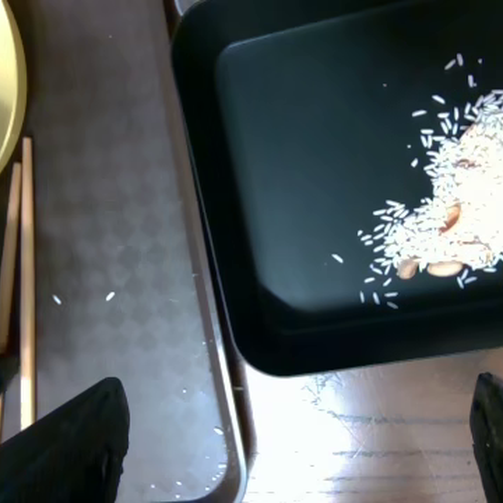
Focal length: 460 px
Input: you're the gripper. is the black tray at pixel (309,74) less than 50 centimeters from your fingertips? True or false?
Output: true
